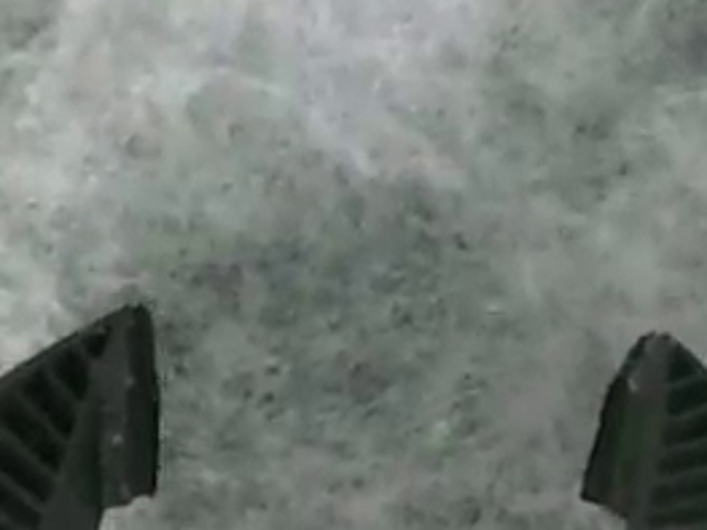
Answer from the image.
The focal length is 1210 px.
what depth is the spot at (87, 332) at 12 centimetres.
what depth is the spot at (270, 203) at 13 centimetres.
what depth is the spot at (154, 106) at 12 centimetres.
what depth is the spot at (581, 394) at 13 centimetres.
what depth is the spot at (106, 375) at 11 centimetres.
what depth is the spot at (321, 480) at 13 centimetres.
